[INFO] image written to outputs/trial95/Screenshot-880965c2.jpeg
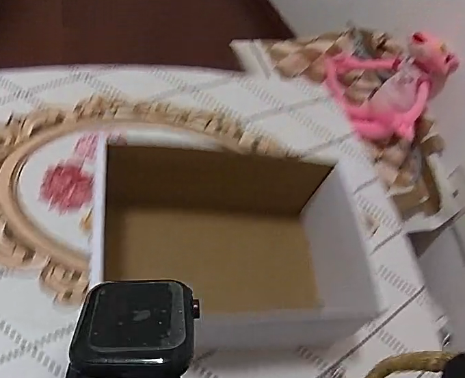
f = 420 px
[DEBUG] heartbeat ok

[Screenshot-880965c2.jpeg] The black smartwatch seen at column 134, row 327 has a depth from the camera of 0.11 meters.
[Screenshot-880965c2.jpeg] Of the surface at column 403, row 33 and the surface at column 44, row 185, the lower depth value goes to the surface at column 44, row 185.
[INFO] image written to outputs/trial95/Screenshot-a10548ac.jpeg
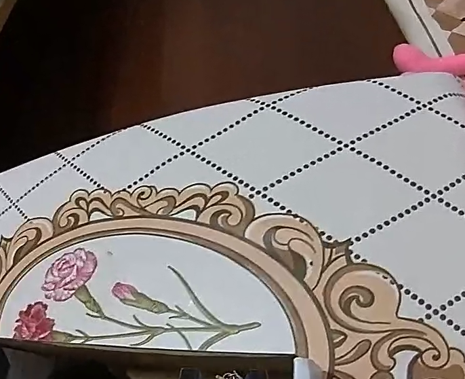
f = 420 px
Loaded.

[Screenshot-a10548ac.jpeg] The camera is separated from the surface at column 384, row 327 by 0.20 meters.
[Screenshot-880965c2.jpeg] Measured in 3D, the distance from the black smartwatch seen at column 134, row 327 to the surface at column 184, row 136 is 0.29 meters.
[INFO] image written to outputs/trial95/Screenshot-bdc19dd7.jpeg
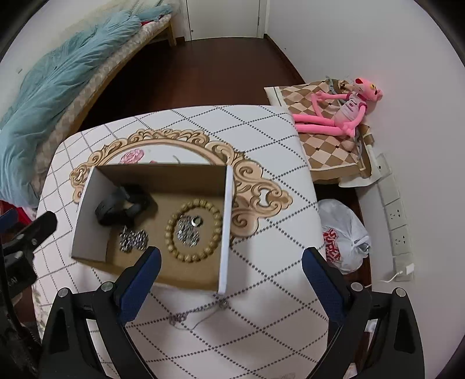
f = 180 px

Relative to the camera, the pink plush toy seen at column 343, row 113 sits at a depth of 0.50 meters.
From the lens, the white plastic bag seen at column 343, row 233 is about 0.48 meters away.
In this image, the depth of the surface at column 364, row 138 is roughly 0.50 meters.
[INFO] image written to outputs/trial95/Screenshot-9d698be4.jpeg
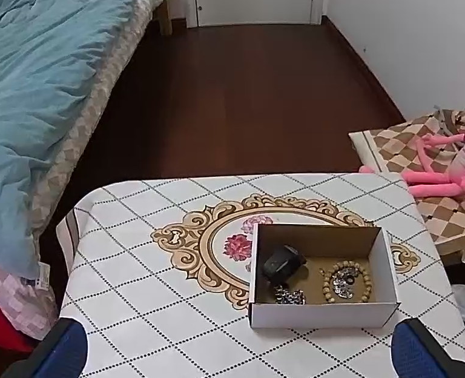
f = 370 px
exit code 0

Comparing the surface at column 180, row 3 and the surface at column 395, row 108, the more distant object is the surface at column 180, row 3.
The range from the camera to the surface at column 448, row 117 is 1.00 meters.
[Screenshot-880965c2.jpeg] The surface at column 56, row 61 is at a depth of 1.06 meters.
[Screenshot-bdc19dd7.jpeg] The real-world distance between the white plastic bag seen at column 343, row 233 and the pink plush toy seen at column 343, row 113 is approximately 0.42 meters.
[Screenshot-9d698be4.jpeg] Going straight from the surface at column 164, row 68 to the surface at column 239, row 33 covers 0.63 meters.
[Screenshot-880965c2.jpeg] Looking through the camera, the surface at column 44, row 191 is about 0.30 meters away.
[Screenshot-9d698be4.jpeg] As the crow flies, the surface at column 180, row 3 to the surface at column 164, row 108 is 1.08 meters.
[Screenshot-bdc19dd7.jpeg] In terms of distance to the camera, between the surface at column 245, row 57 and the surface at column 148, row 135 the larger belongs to the surface at column 245, row 57.
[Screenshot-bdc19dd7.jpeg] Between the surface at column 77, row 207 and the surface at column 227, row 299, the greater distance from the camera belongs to the surface at column 77, row 207.
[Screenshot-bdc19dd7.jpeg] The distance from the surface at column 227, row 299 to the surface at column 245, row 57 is 1.69 meters.
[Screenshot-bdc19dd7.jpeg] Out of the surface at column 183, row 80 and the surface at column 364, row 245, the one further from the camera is the surface at column 183, row 80.
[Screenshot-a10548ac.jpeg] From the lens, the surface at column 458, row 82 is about 0.27 meters away.
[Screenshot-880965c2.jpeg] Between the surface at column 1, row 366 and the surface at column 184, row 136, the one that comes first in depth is the surface at column 1, row 366.
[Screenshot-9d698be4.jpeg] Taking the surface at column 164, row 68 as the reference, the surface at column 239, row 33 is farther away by 0.34 meters.
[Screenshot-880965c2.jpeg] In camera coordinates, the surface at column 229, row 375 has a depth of 0.26 meters.
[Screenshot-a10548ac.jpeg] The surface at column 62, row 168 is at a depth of 0.32 meters.
